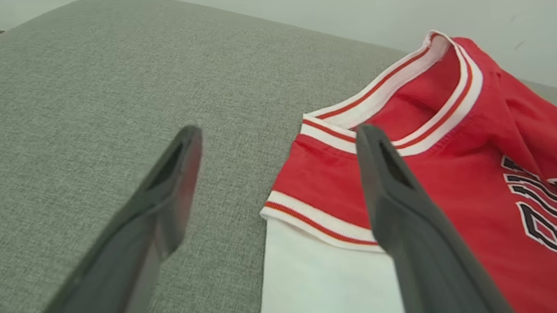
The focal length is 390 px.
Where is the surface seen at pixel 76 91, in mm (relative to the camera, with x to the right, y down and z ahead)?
(-143, -46, 266)

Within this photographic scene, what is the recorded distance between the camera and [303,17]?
0.581m

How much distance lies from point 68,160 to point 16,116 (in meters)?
0.060

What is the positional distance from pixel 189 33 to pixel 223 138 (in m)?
0.161

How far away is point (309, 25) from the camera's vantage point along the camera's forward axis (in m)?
0.587

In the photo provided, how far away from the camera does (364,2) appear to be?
1.823ft

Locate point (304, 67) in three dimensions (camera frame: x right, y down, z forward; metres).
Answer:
(0.022, -0.078, 0.336)

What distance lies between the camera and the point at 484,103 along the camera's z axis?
9.81 inches

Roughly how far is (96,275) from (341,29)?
22.60 inches

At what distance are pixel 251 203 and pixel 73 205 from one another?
9.1 centimetres

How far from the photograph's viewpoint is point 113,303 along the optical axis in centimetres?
6.7

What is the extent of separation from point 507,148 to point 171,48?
26.7 centimetres

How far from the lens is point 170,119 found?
254 millimetres

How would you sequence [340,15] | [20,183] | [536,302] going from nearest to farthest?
[536,302] < [20,183] < [340,15]

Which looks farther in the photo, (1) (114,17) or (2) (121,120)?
(1) (114,17)

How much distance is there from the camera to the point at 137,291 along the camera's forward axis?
0.072m

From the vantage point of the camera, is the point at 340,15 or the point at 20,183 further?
the point at 340,15

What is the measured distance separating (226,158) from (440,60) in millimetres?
185

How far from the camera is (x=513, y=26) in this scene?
55.1cm

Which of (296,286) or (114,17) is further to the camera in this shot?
(114,17)

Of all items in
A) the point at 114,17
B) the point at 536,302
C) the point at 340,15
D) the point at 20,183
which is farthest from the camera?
the point at 340,15

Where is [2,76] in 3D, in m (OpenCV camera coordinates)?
(-0.205, -0.058, 0.274)

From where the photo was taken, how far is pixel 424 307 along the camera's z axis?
0.068m
